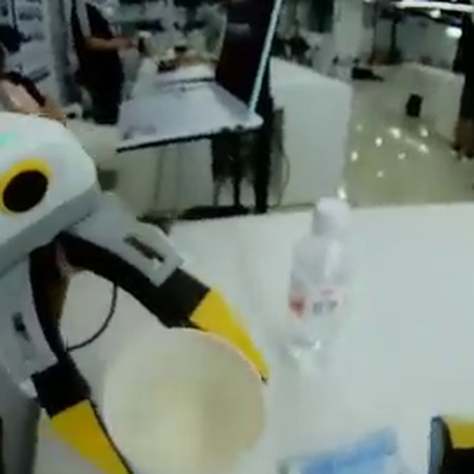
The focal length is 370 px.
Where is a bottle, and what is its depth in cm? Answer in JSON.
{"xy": [319, 267], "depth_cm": 31.9}
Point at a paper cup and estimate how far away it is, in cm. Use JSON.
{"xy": [183, 391], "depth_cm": 15.3}
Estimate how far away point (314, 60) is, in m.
4.474
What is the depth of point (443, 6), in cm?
335.8
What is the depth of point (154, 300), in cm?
17.9
